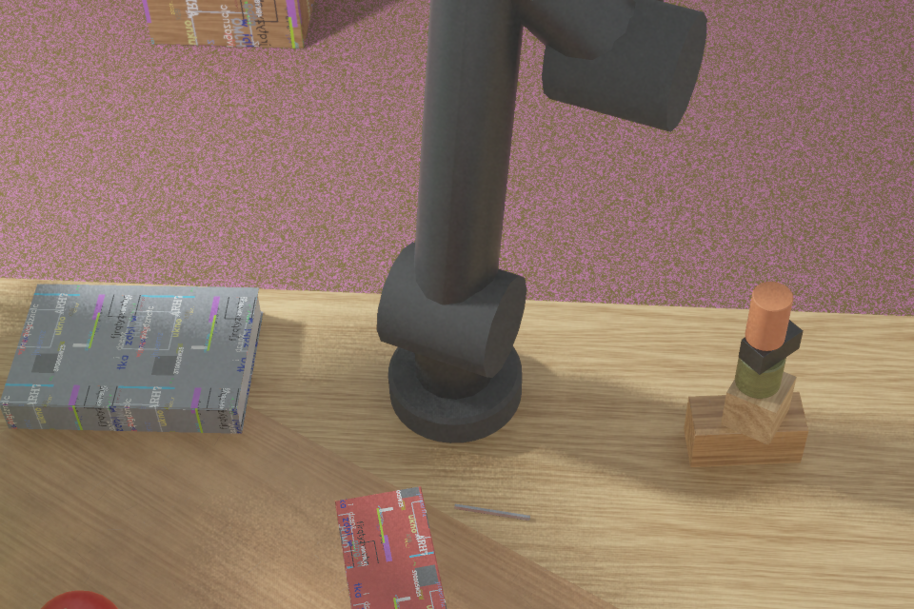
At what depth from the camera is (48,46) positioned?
2935 millimetres

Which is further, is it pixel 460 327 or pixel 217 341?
pixel 217 341

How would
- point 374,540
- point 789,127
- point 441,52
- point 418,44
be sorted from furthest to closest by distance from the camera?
1. point 418,44
2. point 789,127
3. point 441,52
4. point 374,540

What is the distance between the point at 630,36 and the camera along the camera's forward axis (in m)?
1.091

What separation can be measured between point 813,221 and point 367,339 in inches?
53.46

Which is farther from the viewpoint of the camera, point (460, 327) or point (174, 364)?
point (174, 364)

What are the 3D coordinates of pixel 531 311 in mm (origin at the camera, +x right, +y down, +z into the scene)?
(72, 7, 1428)

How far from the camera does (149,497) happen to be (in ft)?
4.247

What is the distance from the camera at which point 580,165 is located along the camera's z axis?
266.9 cm

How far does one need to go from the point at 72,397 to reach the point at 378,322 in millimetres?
293

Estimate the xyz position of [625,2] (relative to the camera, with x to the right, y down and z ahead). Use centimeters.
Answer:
(12.4, -22.3, 109.6)

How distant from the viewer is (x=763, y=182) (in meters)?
2.627

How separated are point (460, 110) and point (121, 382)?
0.430 m

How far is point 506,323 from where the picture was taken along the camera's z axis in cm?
126.0

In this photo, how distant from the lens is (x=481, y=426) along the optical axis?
1310 millimetres

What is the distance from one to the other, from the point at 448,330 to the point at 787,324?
27.5cm

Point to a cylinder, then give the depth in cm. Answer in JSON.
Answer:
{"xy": [768, 316], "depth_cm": 115.9}

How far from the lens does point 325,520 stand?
1.274m
